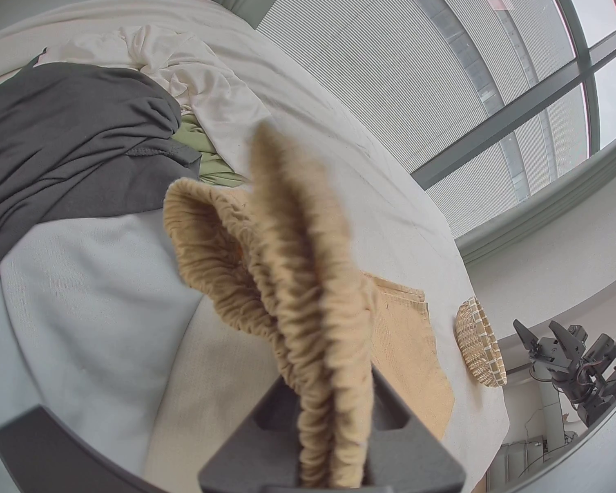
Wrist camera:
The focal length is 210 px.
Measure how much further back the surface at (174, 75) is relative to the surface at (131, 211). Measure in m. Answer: 0.055
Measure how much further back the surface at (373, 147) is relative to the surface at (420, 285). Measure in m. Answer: 0.356
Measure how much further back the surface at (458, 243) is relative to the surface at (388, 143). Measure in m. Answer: 0.357
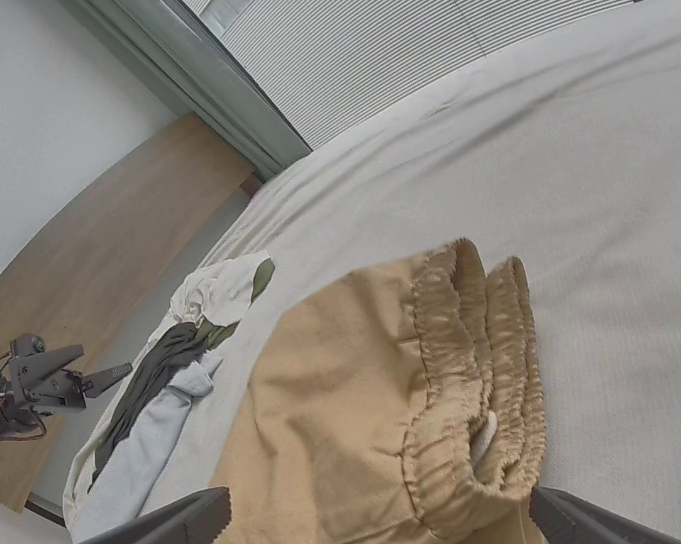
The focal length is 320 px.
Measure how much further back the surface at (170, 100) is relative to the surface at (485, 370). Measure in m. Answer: 1.169
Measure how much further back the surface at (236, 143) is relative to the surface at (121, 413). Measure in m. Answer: 0.866
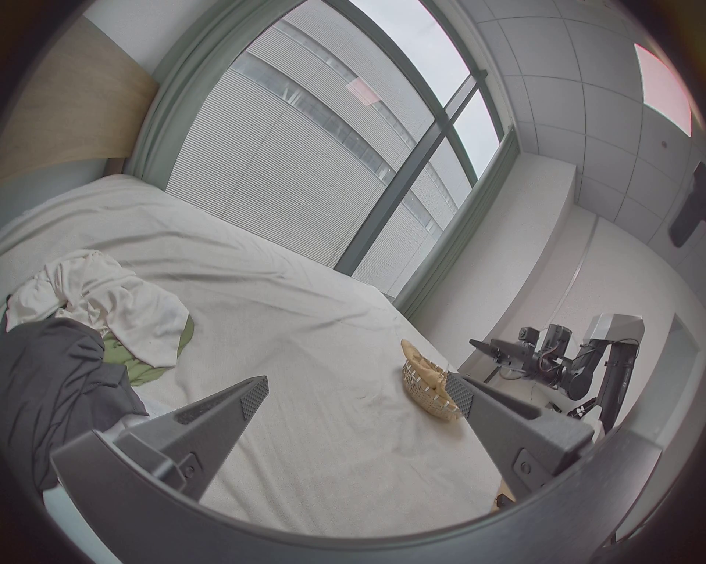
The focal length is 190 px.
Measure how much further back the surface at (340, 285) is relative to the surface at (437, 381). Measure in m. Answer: 0.685
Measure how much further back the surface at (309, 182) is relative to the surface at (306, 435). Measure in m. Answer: 0.867
